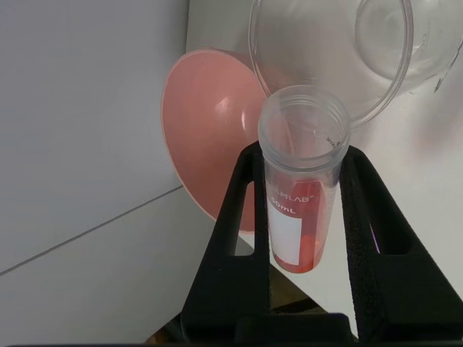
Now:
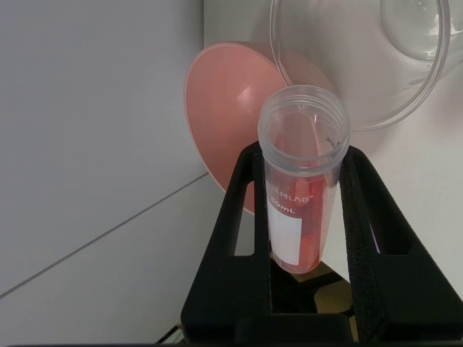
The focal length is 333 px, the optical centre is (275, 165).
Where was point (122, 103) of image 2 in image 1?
[97, 105]
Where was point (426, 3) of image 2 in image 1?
[397, 26]
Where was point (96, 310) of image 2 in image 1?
[48, 325]
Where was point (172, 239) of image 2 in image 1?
[138, 252]
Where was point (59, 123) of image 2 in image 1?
[28, 118]
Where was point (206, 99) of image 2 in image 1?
[184, 106]
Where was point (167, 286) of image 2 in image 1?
[128, 303]
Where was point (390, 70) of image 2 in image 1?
[363, 88]
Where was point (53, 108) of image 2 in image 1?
[24, 102]
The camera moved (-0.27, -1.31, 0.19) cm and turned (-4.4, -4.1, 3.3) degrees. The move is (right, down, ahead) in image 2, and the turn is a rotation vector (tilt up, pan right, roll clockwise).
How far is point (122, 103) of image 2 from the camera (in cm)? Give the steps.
In image 1: (97, 105)
Lens distortion: small
Without the rotation = (97, 105) rotated by (4.4, 4.1, -3.3) degrees = (120, 90)
Shift in y = 90 - 103 = -13 px
Pixels from centre = 90 - 165 = -75 px
Depth = (focal length × move down - pixels from centre × move ahead) / shift = (333 × (-1.31) - (-75) × 0.19) / (-13) = (-436.23 - (-14.25)) / (-13) = -421.98 / (-13) = 32.5 cm
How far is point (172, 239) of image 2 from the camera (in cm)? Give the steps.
In image 1: (138, 252)
Lens distortion: small
Without the rotation = (138, 252) rotated by (4.4, 4.1, -3.3) degrees = (171, 230)
Shift in y = 230 - 239 = -9 px, too small to triangulate
Depth ≈ 51.1 cm
